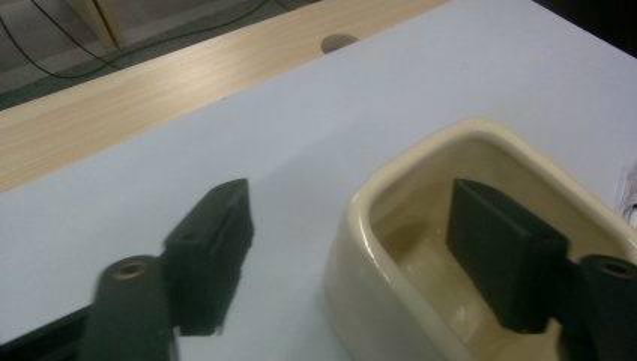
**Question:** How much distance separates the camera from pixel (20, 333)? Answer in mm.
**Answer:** 167 millimetres

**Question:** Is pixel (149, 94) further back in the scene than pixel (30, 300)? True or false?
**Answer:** true

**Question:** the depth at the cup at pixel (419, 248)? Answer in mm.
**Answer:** 206 millimetres

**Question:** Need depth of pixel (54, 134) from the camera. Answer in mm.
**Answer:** 259 millimetres

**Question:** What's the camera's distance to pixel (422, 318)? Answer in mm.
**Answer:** 85 millimetres

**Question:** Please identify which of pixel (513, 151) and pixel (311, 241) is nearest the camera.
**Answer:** pixel (513, 151)

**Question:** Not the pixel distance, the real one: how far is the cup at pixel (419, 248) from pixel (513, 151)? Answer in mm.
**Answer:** 100 millimetres

